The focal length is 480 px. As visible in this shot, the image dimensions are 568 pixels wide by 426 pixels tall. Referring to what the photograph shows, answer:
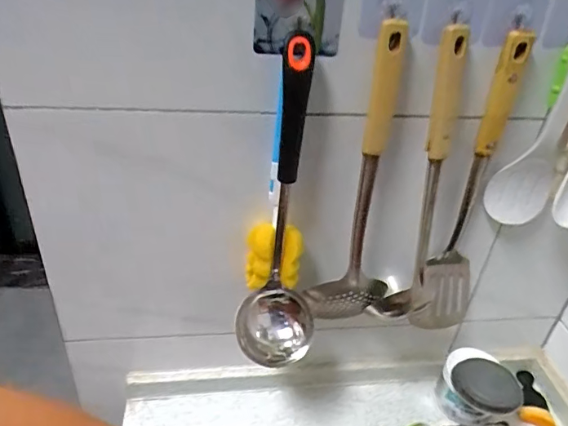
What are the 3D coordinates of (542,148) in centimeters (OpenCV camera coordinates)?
(26.3, -6.6, 48.4)

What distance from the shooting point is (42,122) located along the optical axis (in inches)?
17.17

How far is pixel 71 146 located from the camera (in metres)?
0.464

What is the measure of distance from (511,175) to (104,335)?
51.3 centimetres

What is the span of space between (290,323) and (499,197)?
0.894 feet

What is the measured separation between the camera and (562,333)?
68.9 cm

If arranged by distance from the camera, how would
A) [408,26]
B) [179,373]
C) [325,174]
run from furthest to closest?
[179,373], [325,174], [408,26]

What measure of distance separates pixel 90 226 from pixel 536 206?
0.519 meters

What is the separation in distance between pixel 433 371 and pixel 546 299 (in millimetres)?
188

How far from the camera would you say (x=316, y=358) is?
663 millimetres

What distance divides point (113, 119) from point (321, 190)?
223mm

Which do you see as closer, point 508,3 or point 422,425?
point 508,3

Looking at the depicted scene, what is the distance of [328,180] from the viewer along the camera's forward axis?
1.684ft

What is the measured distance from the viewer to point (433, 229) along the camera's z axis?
55.6 cm

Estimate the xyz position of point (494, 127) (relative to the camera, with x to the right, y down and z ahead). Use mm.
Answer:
(211, -86, 478)

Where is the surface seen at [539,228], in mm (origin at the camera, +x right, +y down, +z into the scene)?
(310, 18, 579)

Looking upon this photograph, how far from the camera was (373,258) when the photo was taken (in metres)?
0.619

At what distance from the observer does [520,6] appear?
0.429 metres

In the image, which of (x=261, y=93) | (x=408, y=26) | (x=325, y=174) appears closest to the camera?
(x=408, y=26)

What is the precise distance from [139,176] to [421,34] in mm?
312

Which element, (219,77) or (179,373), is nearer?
(219,77)

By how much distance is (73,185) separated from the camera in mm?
529

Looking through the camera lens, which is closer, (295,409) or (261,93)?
(261,93)
